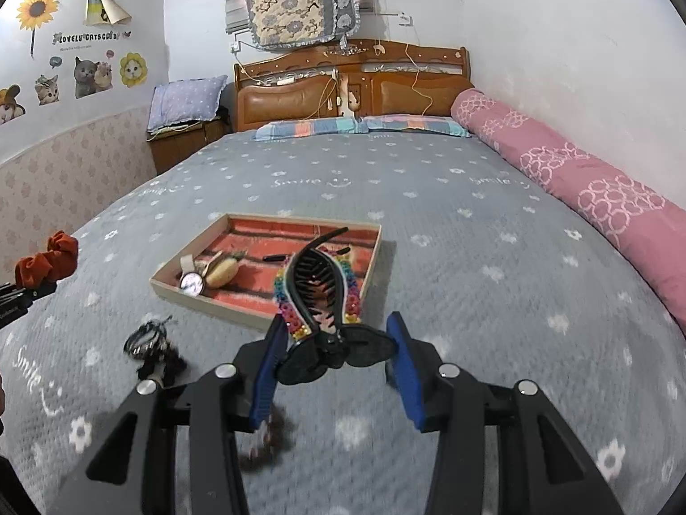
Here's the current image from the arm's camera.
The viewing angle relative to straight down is 55°.
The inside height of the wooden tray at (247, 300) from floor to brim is 3 centimetres.
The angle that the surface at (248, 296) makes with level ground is 1°.
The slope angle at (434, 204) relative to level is 0°.
